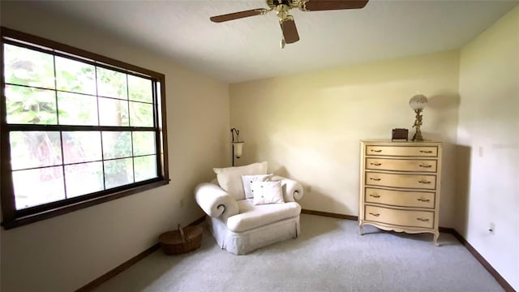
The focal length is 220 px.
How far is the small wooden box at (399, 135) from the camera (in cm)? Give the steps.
Endpoints: (391, 134), (408, 134)
Real span ~ 21.2 cm
Span in pixels = 408 - 391 = 17 px
Distance from the camera = focal length * real span / span in pixels = 220 * 21.2 / 17 = 274.4 cm
